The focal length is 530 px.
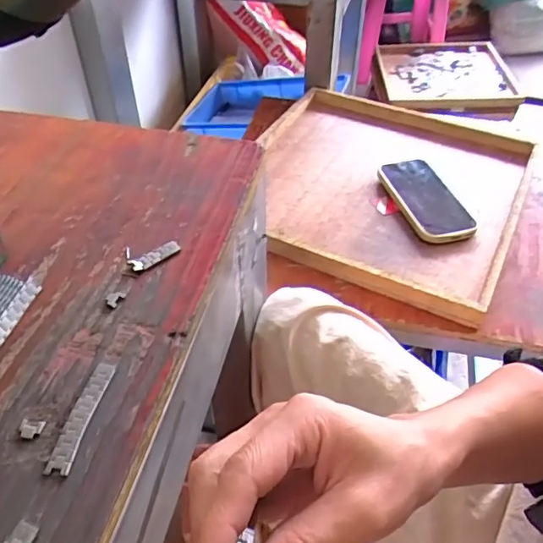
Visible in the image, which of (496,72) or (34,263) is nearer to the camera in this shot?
(34,263)

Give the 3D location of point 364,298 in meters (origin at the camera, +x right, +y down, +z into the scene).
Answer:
(0.112, 0.033, 0.640)

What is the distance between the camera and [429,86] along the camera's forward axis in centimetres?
164.5

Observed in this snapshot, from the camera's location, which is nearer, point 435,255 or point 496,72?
point 435,255

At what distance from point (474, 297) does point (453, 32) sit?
6.645 ft

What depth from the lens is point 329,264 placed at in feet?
2.163

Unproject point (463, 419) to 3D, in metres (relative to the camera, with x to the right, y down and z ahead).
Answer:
(0.099, 0.076, 0.274)

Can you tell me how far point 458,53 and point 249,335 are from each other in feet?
5.056

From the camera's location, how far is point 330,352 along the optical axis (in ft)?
1.695

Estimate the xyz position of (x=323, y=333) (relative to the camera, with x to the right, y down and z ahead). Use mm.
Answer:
(52, 62, 529)

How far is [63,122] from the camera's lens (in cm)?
50.8

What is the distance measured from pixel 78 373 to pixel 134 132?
263 millimetres

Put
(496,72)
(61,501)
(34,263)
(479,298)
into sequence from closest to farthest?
(61,501)
(34,263)
(479,298)
(496,72)

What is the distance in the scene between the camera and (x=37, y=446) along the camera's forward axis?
28.0 cm

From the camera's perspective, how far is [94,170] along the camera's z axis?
458mm

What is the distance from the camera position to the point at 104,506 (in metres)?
0.260

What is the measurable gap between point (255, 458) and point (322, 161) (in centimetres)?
68.2

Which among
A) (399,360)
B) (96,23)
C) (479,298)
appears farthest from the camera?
(96,23)

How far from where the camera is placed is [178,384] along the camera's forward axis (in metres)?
0.332

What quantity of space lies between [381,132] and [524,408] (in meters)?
0.656

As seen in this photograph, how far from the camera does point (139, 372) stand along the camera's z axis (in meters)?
0.313

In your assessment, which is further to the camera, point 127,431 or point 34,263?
point 34,263

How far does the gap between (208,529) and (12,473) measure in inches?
5.59
